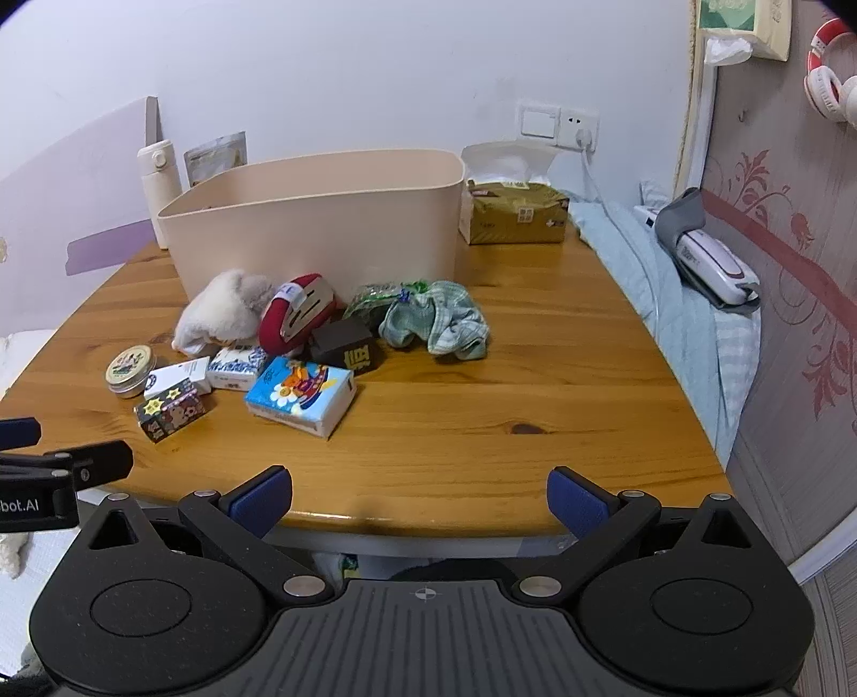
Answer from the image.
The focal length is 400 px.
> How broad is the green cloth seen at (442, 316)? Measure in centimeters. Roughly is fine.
8 cm
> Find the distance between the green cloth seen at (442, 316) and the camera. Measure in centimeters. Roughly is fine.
30 cm
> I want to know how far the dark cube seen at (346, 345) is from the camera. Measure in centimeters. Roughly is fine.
28 cm
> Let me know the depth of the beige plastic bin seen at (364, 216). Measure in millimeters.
294 mm
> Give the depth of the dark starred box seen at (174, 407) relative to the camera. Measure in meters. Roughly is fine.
0.25 m
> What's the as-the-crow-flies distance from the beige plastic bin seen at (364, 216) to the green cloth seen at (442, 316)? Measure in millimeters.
100 mm
